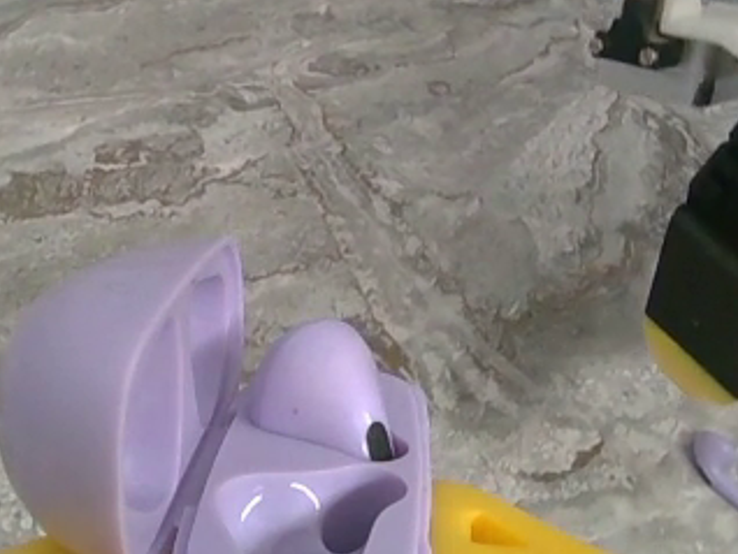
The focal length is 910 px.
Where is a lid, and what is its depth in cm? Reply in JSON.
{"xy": [107, 404], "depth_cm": 6.7}
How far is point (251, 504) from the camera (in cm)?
7.8
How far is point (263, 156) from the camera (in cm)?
41.5
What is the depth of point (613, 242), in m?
0.419
